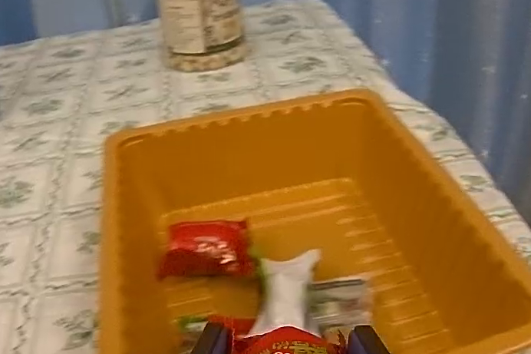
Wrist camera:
x, y, z in centimeters of the red candy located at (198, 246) relative to the camera (x right, y down, z forward)? Answer: [-5.7, 2.9, 36.3]
